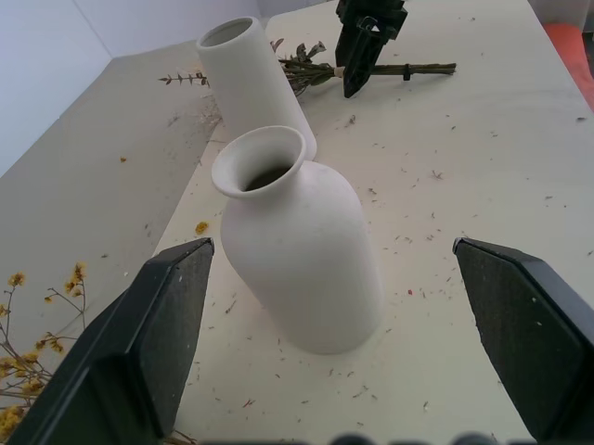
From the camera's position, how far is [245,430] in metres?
0.226

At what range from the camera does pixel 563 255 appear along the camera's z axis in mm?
234

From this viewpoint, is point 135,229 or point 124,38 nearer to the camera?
point 135,229

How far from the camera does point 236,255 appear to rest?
0.176 meters

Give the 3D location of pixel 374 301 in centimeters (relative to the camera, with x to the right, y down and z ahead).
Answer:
(4.8, 4.8, 22.9)

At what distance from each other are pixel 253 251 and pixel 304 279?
0.029 metres

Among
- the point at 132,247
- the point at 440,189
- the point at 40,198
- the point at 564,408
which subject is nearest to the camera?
the point at 564,408

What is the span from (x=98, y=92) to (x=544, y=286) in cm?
84.1

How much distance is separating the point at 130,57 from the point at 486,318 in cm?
93.5

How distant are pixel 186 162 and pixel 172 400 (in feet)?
1.337

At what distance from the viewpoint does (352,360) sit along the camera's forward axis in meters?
0.234

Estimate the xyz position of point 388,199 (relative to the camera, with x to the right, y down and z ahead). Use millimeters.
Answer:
(77, -21, 311)

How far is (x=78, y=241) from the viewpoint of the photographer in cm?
40.9

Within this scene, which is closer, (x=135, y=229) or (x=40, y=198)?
(x=135, y=229)

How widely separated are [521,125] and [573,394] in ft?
1.050

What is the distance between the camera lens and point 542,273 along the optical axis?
0.237 feet

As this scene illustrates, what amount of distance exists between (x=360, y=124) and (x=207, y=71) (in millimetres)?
170

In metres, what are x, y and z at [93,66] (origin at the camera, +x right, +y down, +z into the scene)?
(-0.444, -0.346, 0.783)

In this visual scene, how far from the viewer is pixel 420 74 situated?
16.30 inches

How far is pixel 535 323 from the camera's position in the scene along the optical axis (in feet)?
0.226

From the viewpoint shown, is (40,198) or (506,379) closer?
(506,379)

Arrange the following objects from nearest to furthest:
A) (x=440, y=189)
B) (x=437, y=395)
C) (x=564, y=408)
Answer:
(x=564, y=408), (x=437, y=395), (x=440, y=189)

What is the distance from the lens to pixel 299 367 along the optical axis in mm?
242
